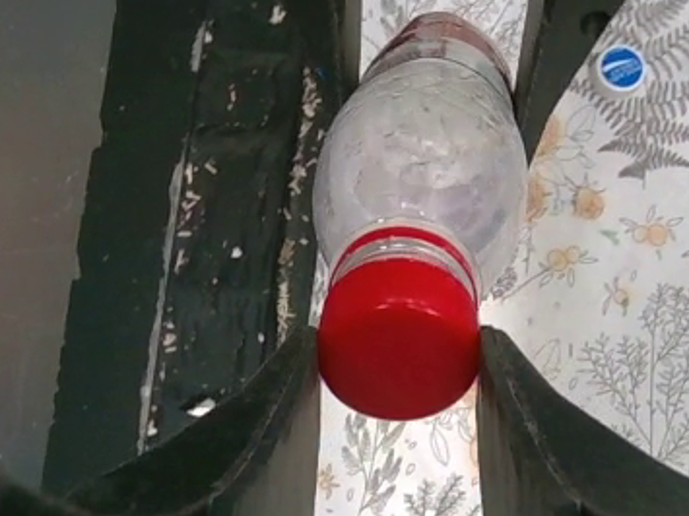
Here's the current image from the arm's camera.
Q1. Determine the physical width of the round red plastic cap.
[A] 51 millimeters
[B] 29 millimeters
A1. B

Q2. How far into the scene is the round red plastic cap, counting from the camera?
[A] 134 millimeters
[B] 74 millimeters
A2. A

